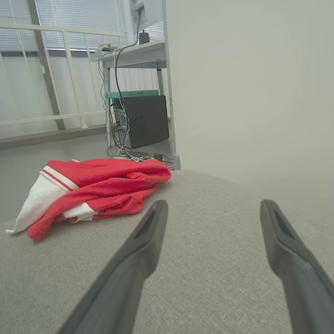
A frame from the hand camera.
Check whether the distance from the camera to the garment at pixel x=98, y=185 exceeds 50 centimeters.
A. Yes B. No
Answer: B. No
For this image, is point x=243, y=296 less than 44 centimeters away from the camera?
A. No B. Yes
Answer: B. Yes
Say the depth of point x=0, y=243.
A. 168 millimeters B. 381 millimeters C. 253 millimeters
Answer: B. 381 millimeters
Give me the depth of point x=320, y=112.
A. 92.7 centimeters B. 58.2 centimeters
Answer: B. 58.2 centimeters
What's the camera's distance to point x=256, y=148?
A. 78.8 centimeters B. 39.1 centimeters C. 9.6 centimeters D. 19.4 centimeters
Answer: A. 78.8 centimeters
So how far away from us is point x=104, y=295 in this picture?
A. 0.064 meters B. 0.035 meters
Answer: A. 0.064 meters
